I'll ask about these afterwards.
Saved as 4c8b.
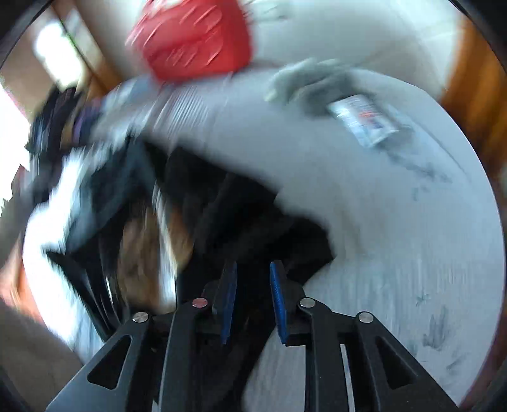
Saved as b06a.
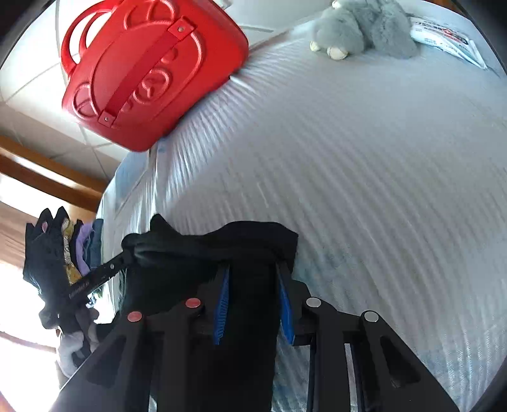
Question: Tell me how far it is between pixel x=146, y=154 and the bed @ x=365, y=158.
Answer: 41.7 cm

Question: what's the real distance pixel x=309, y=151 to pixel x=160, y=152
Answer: 29.5 cm

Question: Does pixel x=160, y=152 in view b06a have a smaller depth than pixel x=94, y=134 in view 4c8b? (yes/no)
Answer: Yes

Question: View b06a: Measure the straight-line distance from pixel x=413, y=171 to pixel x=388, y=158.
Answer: 2.3 cm

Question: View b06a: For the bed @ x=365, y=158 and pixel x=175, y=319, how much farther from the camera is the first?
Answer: 6.6 cm

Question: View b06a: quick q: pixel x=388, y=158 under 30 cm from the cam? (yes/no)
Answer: Yes

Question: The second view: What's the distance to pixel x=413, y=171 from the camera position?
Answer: 10.4 cm

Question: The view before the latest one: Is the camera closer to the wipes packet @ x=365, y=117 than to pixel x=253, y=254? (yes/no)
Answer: No

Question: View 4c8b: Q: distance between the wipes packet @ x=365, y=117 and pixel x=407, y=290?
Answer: 25.7 cm

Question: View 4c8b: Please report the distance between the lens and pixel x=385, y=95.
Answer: 29.1 cm

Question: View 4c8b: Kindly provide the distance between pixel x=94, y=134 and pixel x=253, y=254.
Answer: 66.9 cm

